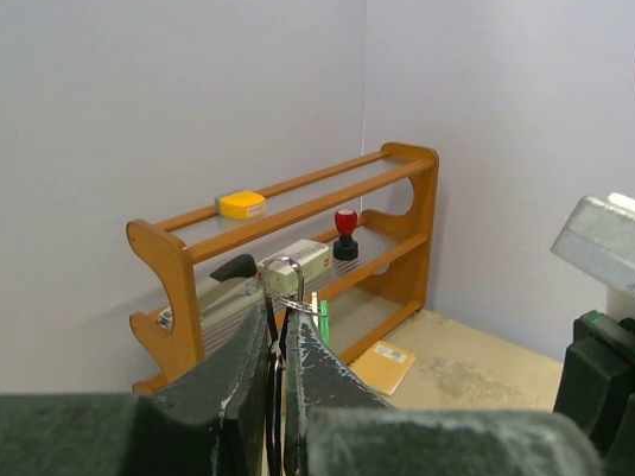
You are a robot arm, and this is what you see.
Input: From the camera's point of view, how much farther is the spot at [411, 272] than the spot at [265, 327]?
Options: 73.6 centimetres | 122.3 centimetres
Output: 73.6 centimetres
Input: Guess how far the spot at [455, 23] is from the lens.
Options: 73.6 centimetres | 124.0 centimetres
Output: 73.6 centimetres
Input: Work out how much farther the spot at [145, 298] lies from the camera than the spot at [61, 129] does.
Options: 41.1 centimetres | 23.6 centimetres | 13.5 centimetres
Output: 13.5 centimetres
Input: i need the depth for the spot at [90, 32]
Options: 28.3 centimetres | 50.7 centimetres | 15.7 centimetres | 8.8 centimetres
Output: 50.7 centimetres
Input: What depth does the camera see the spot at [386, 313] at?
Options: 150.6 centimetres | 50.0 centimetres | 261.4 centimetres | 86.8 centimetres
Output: 86.8 centimetres
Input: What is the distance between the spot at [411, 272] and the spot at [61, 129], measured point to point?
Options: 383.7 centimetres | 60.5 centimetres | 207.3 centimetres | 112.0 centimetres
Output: 60.5 centimetres
